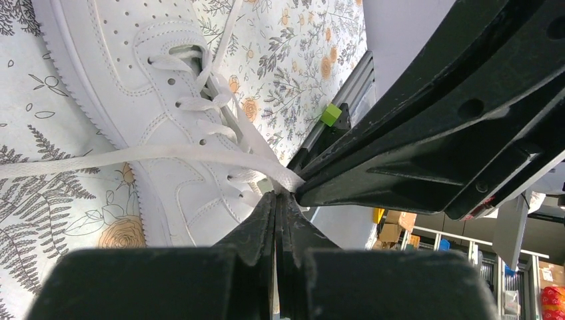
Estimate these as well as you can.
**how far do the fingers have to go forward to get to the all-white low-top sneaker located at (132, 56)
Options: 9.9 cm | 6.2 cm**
6.2 cm

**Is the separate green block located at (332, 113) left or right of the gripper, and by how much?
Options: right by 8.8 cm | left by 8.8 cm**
right by 8.8 cm

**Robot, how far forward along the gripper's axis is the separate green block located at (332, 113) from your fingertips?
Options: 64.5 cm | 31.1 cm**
31.1 cm

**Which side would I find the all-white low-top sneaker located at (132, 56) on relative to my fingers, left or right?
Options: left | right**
left

